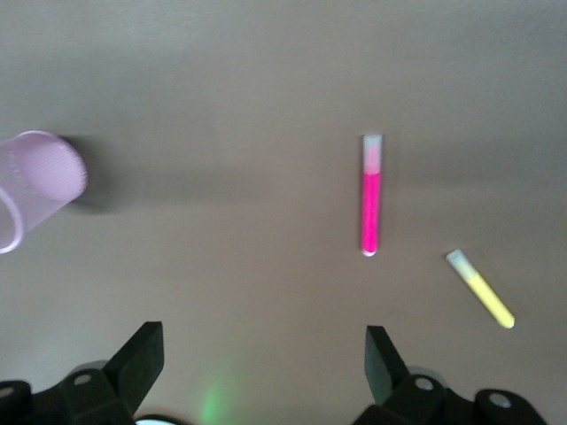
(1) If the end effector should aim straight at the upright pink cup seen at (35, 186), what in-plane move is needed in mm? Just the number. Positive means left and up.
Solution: [+217, +76]
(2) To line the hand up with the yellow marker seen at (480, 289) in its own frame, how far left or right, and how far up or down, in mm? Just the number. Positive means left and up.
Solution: [-231, -40]
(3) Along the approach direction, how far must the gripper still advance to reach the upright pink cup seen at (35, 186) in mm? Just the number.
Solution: 151
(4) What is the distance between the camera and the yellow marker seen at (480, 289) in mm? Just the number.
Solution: 388
